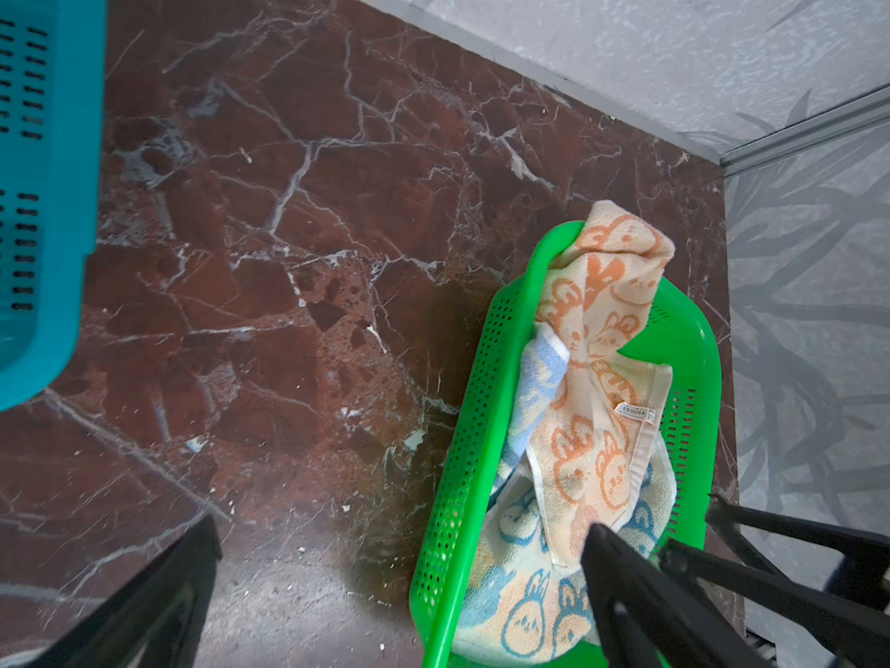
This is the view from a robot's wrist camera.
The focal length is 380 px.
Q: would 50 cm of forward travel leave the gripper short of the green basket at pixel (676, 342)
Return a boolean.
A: false
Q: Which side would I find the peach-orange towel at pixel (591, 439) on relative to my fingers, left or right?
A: right
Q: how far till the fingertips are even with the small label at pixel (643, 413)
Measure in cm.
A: about 25.4 cm
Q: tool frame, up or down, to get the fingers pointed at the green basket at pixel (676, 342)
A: down
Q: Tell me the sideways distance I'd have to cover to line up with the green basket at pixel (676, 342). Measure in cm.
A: right: 29.6 cm
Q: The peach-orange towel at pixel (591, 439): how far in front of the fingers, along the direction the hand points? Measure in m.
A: about 0.150 m
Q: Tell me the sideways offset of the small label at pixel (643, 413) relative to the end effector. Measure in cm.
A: right: 26.3 cm
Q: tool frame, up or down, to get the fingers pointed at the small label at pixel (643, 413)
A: down
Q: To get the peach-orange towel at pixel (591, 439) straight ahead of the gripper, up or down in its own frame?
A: down
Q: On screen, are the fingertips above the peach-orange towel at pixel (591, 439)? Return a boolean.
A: false
